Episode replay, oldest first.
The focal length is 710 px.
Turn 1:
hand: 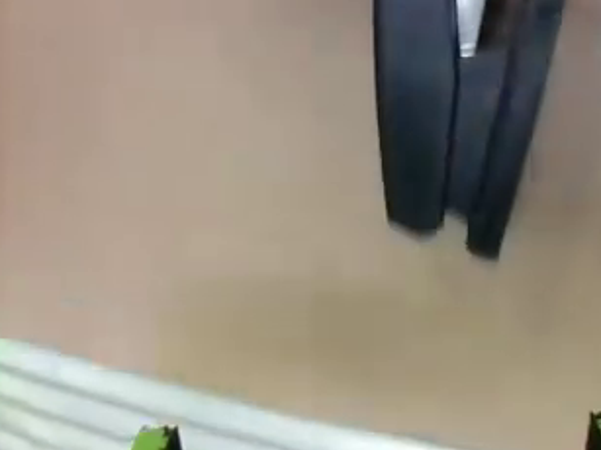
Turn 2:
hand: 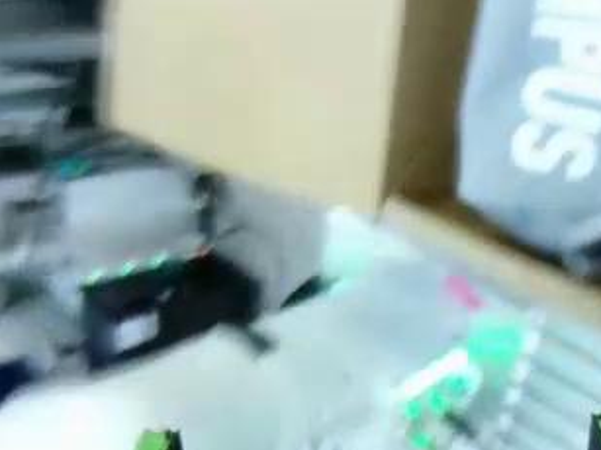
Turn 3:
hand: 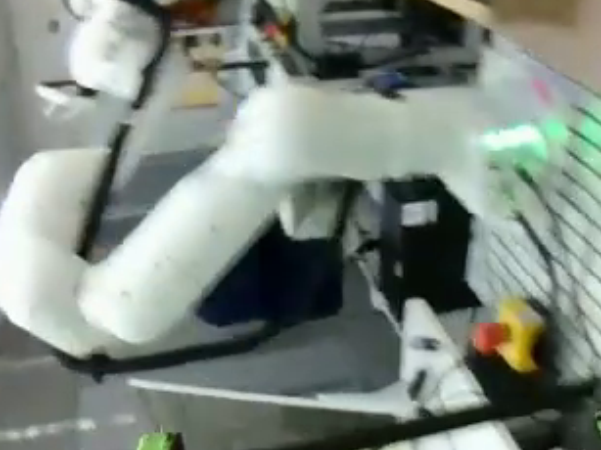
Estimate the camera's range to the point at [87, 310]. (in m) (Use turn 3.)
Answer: 0.808
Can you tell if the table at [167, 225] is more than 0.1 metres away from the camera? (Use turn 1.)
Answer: yes
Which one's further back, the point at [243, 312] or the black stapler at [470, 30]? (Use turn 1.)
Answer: point at [243, 312]
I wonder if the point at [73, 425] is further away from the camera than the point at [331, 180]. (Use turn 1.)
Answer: yes
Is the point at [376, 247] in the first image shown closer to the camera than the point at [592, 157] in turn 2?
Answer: yes
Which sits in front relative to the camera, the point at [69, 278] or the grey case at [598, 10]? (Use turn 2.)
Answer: grey case at [598, 10]
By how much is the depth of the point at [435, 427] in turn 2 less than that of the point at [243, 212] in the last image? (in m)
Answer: 0.248
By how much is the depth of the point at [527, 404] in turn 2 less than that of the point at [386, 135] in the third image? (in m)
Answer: 0.277
